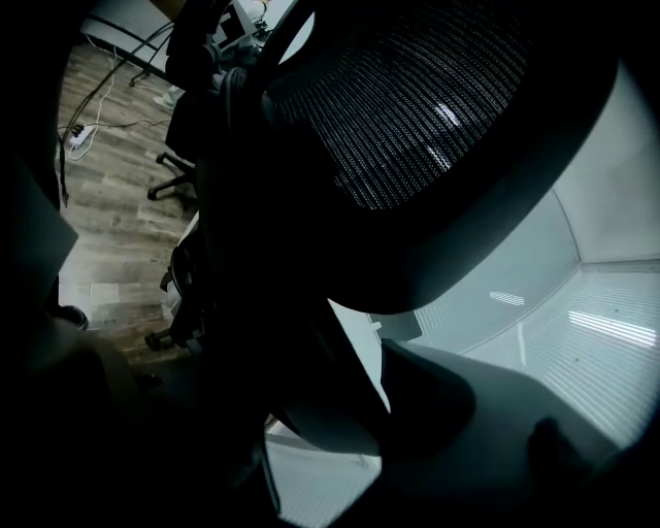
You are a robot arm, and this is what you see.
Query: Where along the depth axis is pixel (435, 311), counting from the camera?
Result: Roughly 29.7 in
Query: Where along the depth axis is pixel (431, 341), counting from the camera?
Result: Roughly 29.6 in
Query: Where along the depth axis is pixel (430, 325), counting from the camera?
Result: Roughly 29.9 in
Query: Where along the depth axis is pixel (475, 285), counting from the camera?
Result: Roughly 26.8 in
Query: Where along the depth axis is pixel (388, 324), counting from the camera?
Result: Roughly 33.0 in
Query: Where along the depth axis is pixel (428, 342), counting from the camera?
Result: Roughly 29.8 in
